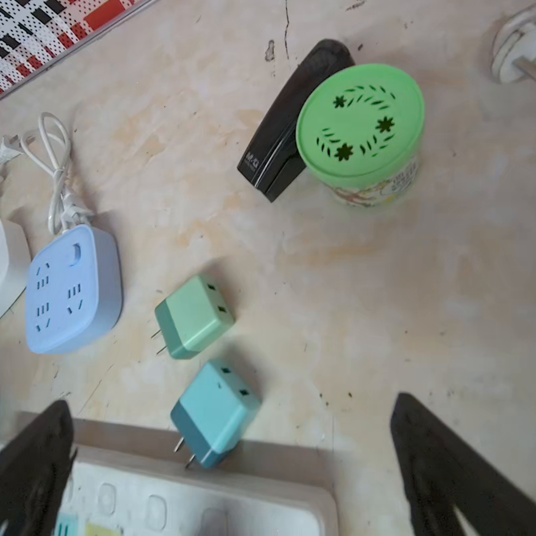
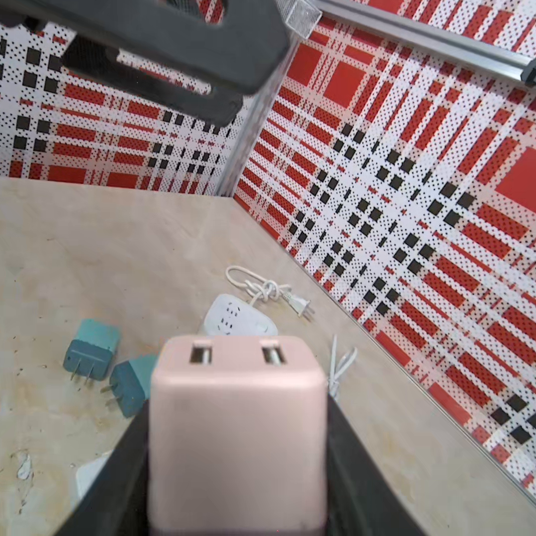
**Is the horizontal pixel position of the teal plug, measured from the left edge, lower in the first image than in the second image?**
No.

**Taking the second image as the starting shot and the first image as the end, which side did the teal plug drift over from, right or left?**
Left.

